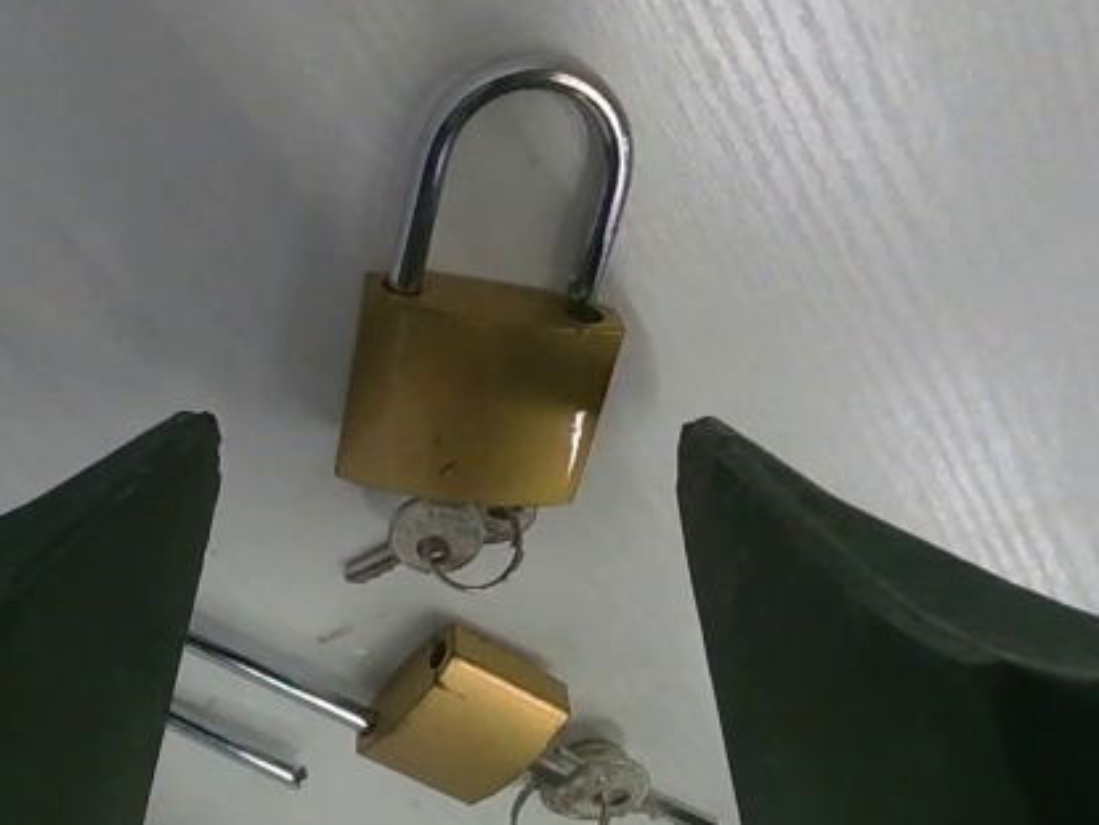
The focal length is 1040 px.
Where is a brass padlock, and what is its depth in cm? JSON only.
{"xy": [476, 378], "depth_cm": 14.5}
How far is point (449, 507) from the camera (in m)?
0.162
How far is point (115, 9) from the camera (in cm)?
12.9
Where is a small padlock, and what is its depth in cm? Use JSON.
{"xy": [465, 717], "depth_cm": 17.9}
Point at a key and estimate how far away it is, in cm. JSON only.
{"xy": [428, 537], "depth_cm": 16.4}
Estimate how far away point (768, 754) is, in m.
0.102
